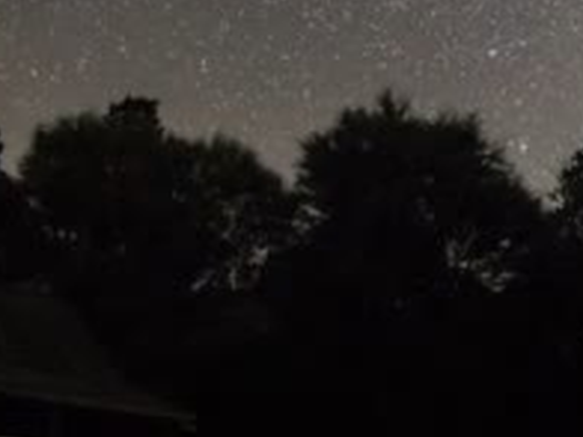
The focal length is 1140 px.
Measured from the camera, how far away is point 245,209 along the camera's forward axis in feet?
117

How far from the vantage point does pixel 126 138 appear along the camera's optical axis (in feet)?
119

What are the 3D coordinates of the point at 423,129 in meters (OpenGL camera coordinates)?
(3.79, 2.56, -32.54)

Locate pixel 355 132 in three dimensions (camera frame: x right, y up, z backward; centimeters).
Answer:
(185, 251, -3294)

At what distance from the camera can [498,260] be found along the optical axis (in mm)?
31121

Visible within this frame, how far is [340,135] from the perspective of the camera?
1307 inches

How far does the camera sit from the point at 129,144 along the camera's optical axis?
36.0 metres

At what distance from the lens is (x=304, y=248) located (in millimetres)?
31832

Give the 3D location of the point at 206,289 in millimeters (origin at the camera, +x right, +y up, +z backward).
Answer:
(-2501, -2094, -33665)

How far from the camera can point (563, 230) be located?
28519 mm

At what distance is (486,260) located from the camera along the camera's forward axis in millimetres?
31231

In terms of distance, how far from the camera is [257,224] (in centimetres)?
3533
